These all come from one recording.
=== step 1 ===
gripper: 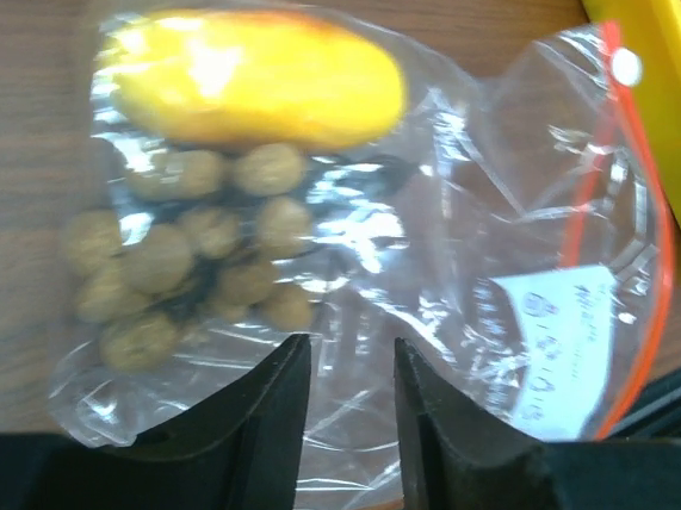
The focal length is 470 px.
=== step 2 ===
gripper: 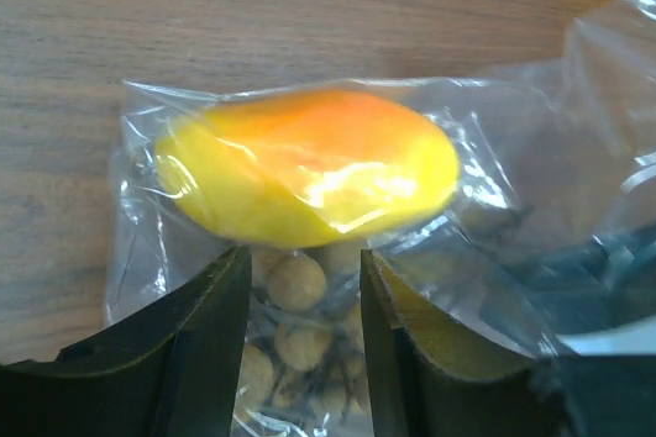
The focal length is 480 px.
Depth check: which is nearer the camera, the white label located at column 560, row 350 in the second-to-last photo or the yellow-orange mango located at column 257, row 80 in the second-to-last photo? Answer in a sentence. The yellow-orange mango is nearer the lens.
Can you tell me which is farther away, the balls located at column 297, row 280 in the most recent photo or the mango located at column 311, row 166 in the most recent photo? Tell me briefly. Probably the balls.
